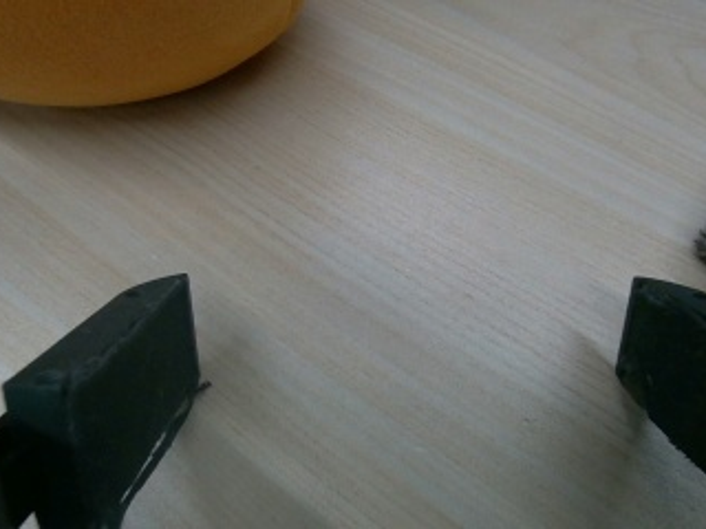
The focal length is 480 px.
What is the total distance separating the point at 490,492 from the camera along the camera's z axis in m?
0.089

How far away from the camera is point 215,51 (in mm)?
120

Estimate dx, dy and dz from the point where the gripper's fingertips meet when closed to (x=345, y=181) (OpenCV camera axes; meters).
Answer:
(-0.014, -0.028, 0.011)

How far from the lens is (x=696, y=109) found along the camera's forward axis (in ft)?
0.436

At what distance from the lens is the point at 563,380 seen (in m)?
0.099

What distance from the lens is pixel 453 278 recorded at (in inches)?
4.33

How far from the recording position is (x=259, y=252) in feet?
0.375

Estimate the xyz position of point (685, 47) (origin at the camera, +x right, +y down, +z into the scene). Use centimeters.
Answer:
(10.3, -6.8, 14.5)

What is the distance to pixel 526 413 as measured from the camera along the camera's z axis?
0.096 metres

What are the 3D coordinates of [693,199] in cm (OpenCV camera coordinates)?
(8.7, -1.7, 11.9)

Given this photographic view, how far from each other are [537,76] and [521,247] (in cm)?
6.0

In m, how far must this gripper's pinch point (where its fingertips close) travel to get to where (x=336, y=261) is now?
0.017

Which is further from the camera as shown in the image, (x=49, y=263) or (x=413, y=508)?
(x=49, y=263)

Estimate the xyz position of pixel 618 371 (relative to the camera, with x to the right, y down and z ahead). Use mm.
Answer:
(56, 22, 98)

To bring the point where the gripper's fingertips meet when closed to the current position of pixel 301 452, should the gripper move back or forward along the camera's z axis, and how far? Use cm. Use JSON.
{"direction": "back", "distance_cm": 1.9}

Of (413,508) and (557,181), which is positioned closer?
(413,508)

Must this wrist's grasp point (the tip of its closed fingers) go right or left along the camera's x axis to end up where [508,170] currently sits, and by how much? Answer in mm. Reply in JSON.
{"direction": "right", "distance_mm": 29}

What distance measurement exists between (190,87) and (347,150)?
0.046 metres

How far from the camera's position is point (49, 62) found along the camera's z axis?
0.109 metres

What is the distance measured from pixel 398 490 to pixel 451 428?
16 mm

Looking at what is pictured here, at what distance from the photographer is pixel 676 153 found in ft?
0.412

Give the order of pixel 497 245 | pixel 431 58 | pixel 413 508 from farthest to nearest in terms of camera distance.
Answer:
pixel 431 58 → pixel 497 245 → pixel 413 508

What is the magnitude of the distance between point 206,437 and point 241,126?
8.2 cm

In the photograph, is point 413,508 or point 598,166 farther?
point 598,166

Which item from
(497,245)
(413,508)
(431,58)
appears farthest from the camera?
(431,58)

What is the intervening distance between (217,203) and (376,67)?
0.064 meters

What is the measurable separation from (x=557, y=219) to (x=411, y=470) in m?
0.069
